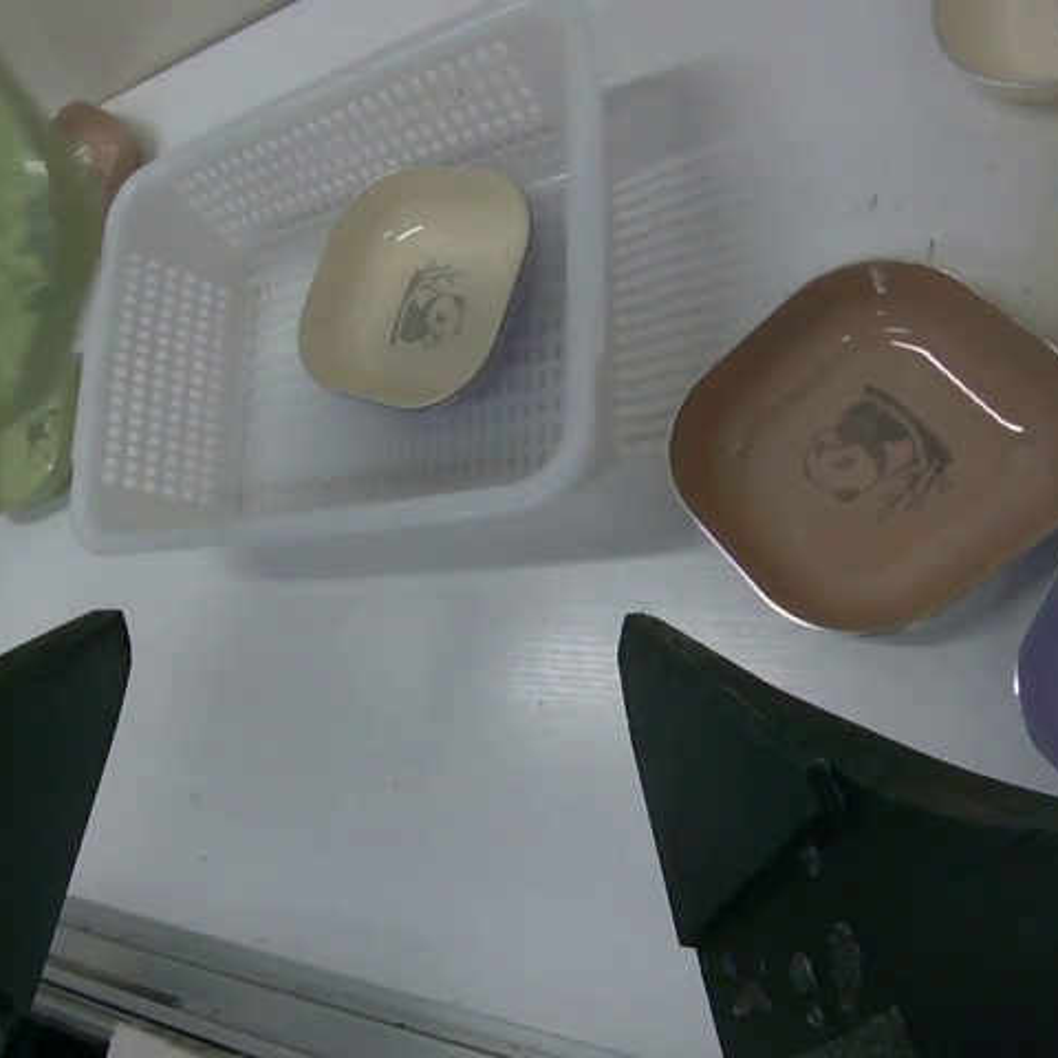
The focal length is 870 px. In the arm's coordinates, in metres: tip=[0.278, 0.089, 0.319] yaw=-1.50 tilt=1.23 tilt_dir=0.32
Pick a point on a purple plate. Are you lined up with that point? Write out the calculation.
Purple plate: pixel (1052, 673)
Spot straight below the gripper: (781, 720)
Offset right in the picture ~ 0.101 m
Offset up in the picture ~ 0.014 m
Picture right, in the arm's axes = (cos(yaw), sin(yaw)) = (cos(-1.50), sin(-1.50)) = (0.071, -0.997)
Picture up, in the arm's axes = (-sin(yaw), cos(yaw)) = (0.997, 0.071)
Move = offset right * picture right + offset up * picture up = 0.101 * (0.071, -0.997) + 0.014 * (0.997, 0.071) = (0.021, -0.100) m
New position = tip + move = (0.278, 0.089) + (0.021, -0.100) = (0.299, -0.011) m
Length of the move = sqrt(0.021**2 + (-0.100)**2) = 0.102 m
Lined up (within 0.02 m)? 0.102 >= 0.02, so no
